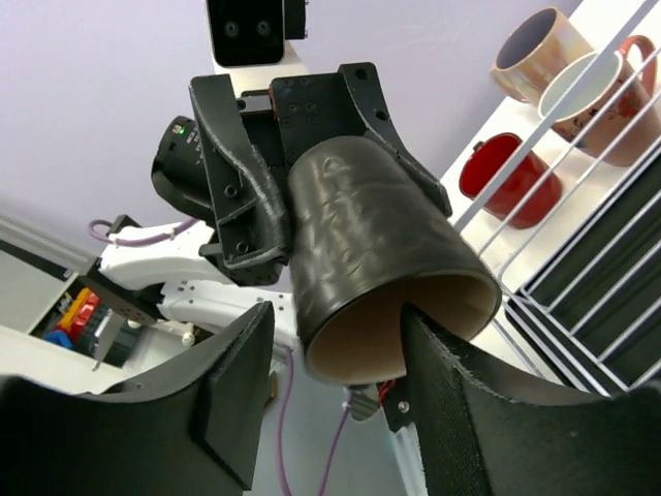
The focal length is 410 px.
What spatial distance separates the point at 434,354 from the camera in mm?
102

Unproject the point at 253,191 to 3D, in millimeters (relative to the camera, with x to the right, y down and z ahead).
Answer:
(-34, -25, 160)

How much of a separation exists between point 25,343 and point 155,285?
2951mm

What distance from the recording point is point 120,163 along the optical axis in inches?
26.72

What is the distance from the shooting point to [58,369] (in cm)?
270.5

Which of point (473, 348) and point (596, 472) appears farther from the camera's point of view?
point (473, 348)

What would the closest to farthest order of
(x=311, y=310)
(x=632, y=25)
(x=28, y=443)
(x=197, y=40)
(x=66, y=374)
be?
(x=28, y=443) < (x=311, y=310) < (x=632, y=25) < (x=197, y=40) < (x=66, y=374)

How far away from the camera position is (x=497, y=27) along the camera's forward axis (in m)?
0.655

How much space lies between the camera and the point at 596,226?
1.136 feet

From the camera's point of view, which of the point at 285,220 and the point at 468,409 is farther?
the point at 285,220

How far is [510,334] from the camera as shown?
0.431m

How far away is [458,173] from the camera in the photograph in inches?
26.86

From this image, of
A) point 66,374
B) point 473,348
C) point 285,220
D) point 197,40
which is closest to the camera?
point 473,348

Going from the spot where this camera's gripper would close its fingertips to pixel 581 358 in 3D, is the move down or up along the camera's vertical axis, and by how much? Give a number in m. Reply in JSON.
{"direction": "down", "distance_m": 0.062}

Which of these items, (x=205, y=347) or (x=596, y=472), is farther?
(x=205, y=347)

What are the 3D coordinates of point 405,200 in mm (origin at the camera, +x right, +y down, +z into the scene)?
(23, -18, 141)

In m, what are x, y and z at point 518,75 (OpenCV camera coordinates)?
(0.216, -0.214, 0.481)

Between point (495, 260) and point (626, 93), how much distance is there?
222 millimetres

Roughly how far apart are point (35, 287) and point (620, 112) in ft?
12.291

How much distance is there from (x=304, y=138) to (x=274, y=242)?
7.4cm

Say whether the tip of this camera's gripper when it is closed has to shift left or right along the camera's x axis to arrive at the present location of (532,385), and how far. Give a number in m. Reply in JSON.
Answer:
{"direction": "right", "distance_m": 0.038}

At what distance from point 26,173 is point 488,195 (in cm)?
72.5

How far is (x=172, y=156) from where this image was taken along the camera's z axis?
1.078 ft

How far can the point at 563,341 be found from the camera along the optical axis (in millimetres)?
328

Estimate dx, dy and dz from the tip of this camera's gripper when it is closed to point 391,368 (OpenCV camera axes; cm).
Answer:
(2.3, 2.8, 1.6)

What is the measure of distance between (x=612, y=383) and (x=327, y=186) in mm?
266

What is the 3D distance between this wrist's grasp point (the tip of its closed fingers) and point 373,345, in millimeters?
28
